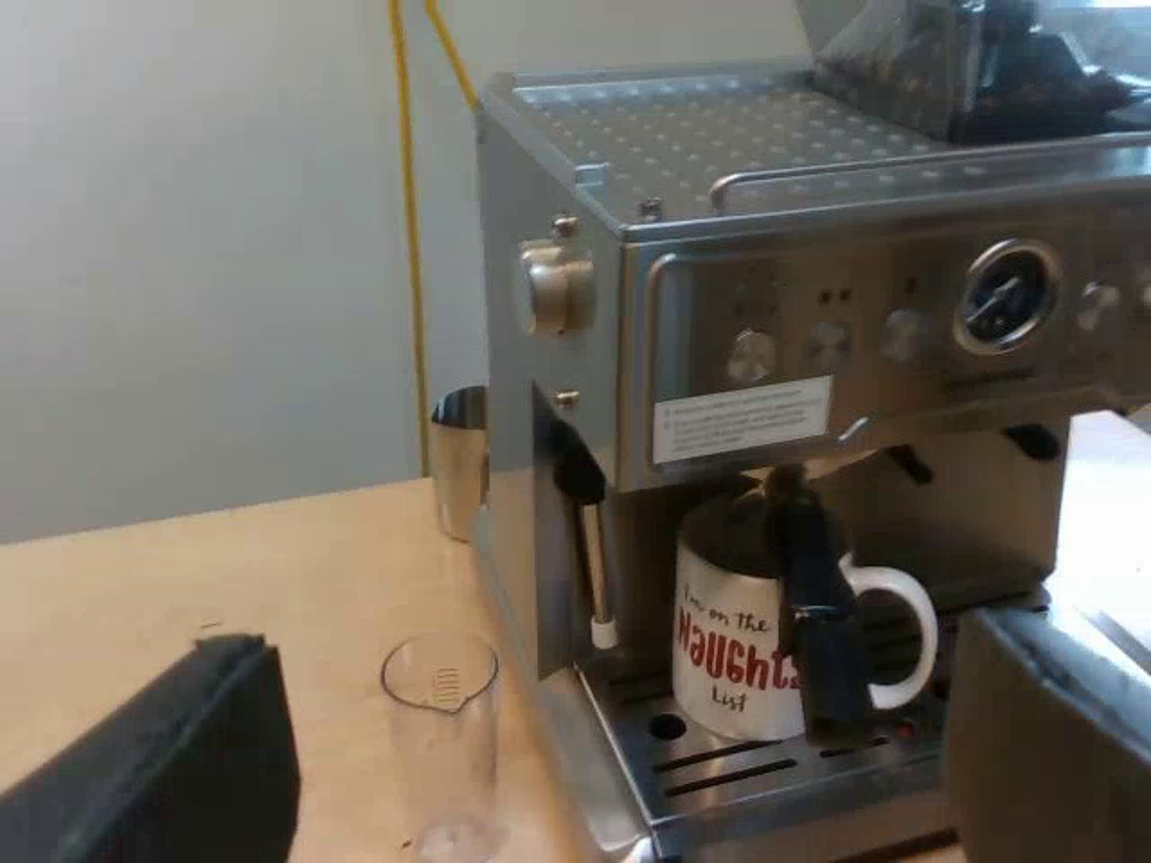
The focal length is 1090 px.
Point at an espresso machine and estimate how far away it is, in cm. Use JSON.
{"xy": [761, 265], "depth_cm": 36.7}
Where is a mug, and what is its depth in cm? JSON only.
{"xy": [732, 682], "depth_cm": 50.4}
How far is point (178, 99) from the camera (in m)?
1.052
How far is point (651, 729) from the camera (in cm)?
53.5
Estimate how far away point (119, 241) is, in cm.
109.3
